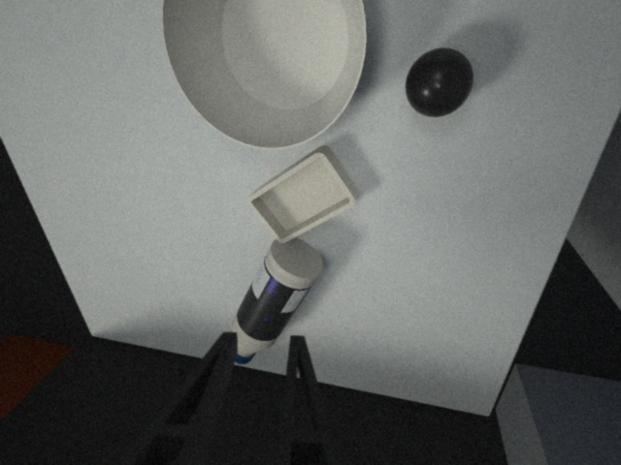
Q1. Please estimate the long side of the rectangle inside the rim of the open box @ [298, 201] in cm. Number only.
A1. 7.9

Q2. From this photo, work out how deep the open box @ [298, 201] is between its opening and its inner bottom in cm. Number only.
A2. 1.7

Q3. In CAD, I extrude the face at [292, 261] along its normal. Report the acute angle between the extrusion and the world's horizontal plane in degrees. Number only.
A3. 0

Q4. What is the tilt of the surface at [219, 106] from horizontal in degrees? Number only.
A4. 74

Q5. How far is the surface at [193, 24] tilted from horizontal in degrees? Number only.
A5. 71

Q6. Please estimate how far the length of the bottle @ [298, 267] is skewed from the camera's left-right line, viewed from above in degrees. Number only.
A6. 64

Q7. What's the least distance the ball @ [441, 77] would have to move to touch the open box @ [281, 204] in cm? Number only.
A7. 7.2

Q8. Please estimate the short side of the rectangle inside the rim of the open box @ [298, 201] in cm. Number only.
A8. 4.6

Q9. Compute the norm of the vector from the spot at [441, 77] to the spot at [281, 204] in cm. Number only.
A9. 17.1

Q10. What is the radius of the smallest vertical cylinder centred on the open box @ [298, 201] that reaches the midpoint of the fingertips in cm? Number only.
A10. 8.1

